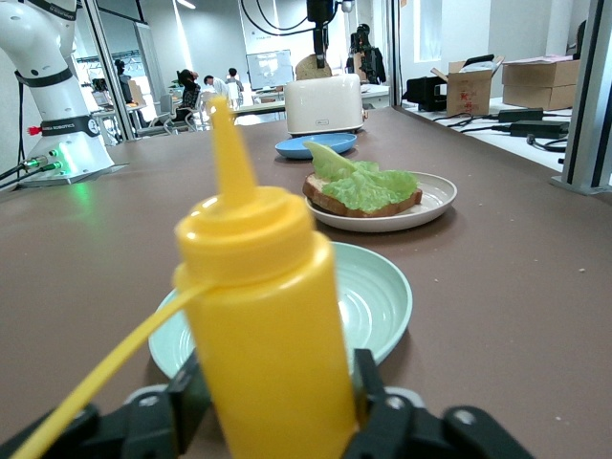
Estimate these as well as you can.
The vertical component of the upright yellow squeeze bottle seen at x=263, y=287's offset from the gripper axis, in the wrist image, is 0.056m up.
